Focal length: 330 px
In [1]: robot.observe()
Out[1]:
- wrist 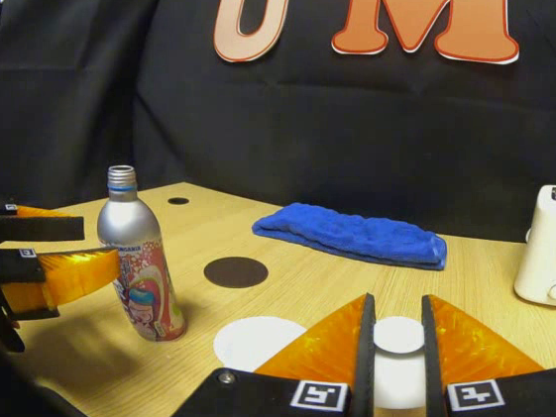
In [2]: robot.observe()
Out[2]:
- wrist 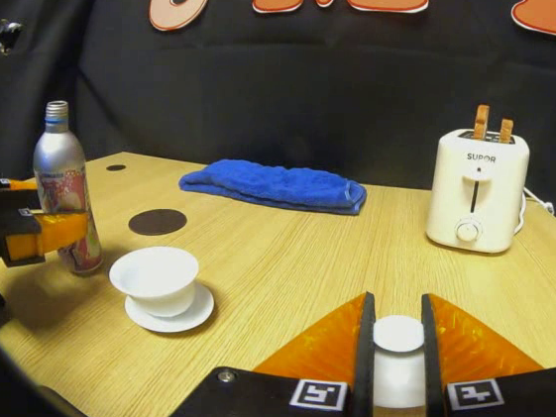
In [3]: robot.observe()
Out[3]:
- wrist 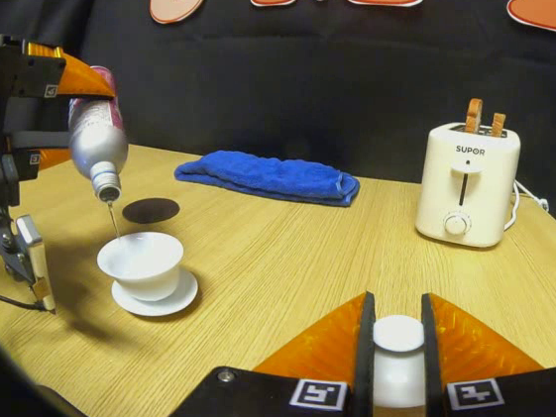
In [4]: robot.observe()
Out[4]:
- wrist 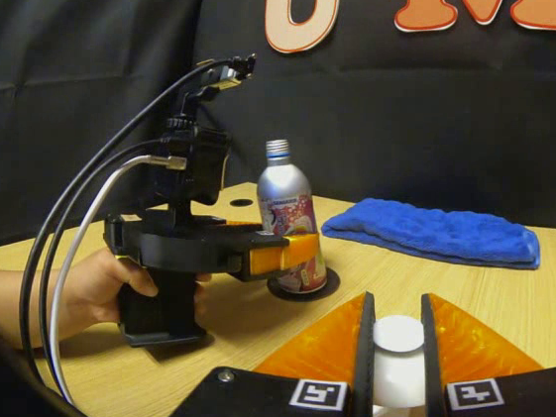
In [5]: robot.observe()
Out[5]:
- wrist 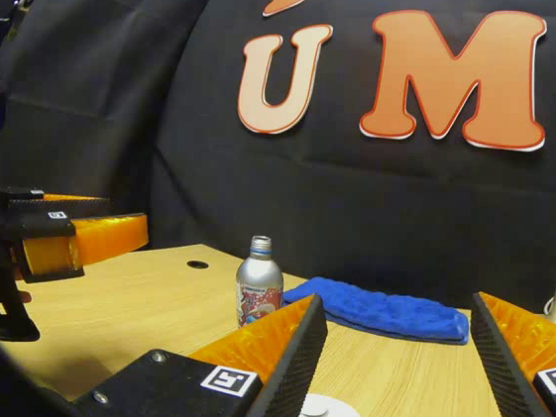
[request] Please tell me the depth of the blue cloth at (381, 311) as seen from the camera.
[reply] Roughly 52.7 cm
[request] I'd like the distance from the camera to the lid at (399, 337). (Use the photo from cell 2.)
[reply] Roughly 11.3 cm
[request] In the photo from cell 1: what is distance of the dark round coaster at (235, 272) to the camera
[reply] Roughly 46.9 cm
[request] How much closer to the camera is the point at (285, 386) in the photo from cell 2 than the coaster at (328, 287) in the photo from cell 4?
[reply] 30.6 cm
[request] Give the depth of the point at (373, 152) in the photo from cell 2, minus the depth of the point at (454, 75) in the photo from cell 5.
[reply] 12.7 cm
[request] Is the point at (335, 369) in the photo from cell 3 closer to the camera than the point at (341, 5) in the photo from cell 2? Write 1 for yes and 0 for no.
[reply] 1
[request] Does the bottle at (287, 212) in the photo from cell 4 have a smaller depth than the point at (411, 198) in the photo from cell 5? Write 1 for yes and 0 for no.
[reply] 1
